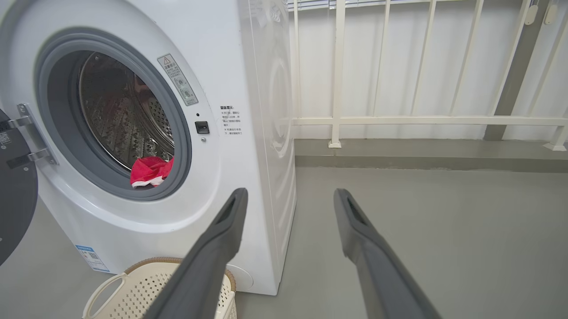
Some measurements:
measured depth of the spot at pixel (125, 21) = 31 cm.
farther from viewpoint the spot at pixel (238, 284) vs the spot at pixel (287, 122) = The spot at pixel (287, 122).
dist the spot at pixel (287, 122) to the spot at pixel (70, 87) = 49 cm.
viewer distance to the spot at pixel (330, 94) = 114 cm.
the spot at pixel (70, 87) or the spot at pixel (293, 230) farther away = The spot at pixel (293, 230).
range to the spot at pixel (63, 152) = 45 cm.
